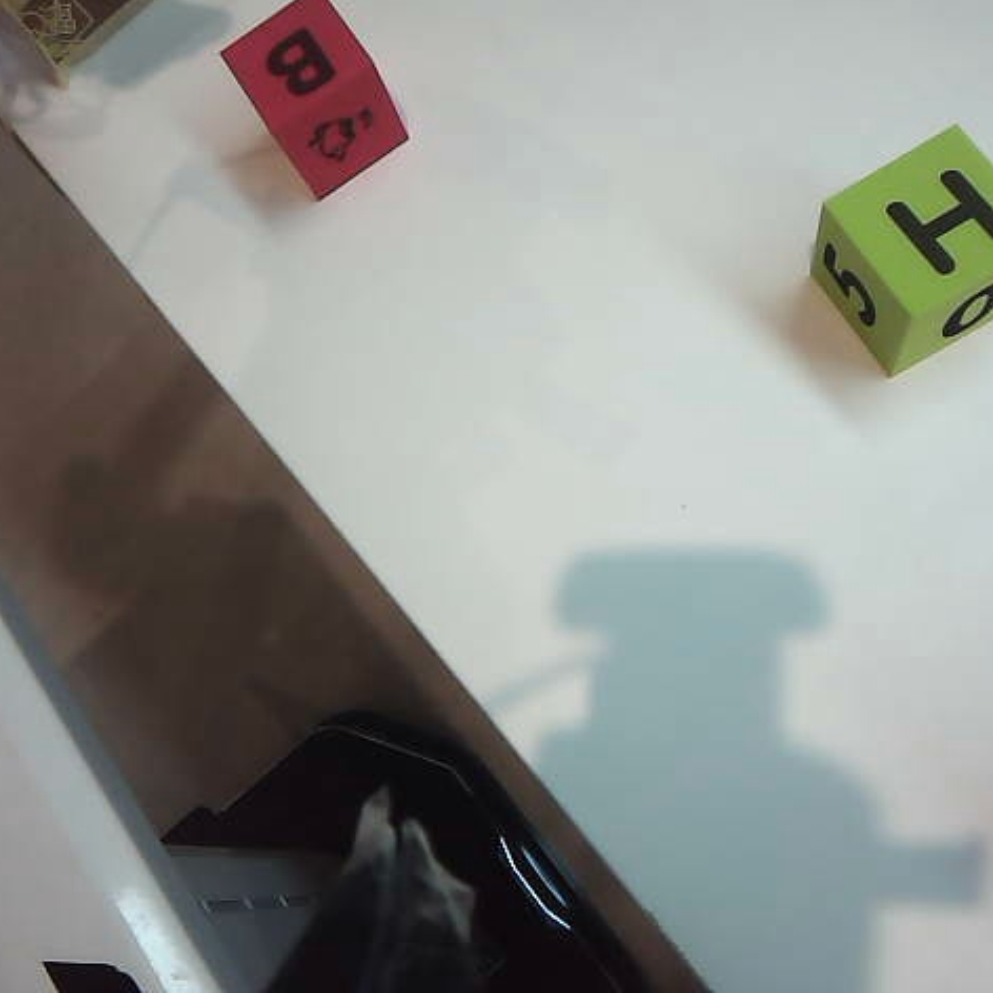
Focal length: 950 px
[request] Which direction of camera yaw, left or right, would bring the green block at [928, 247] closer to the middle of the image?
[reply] right
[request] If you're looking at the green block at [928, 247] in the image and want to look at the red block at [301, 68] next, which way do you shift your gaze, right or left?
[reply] left
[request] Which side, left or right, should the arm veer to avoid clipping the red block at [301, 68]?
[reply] right
